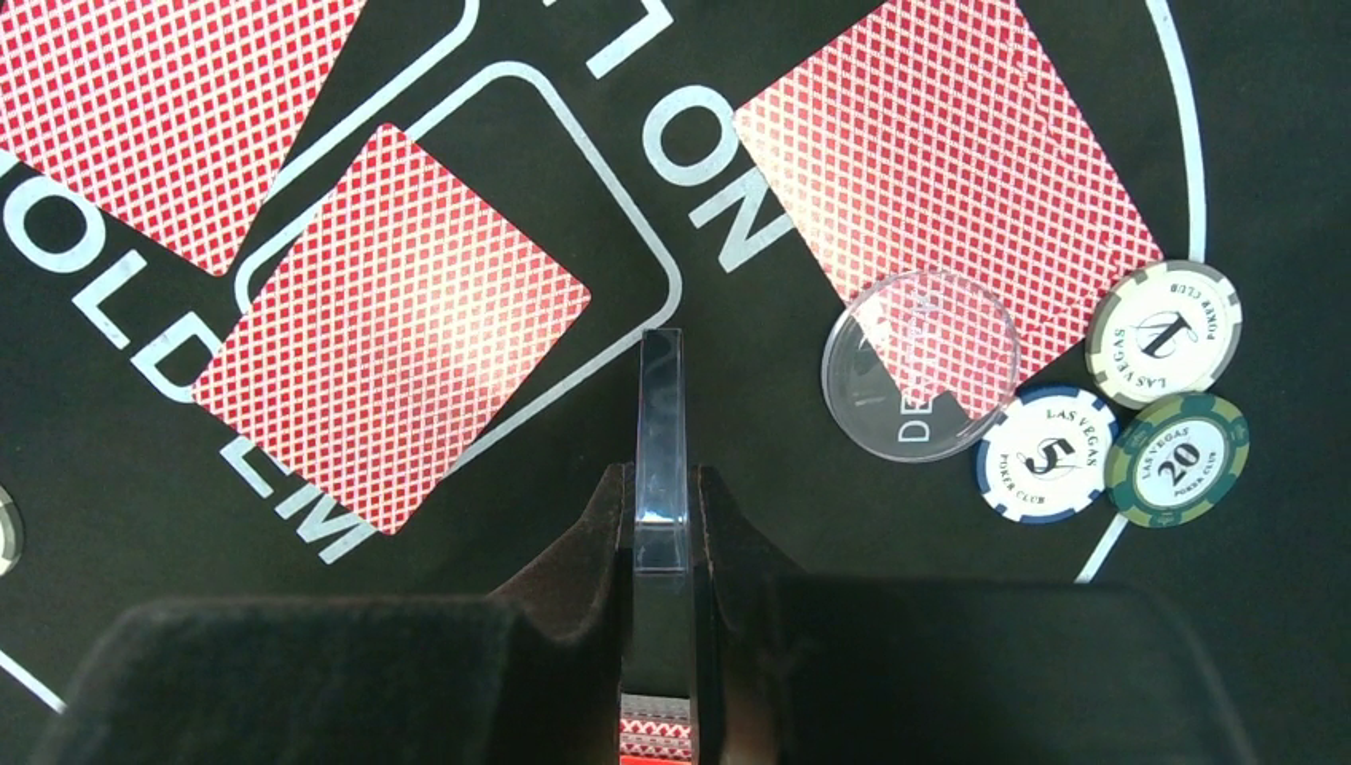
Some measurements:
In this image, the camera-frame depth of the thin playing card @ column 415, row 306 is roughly 17.0 centimeters.
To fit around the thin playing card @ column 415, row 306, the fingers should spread 6.2 centimeters.
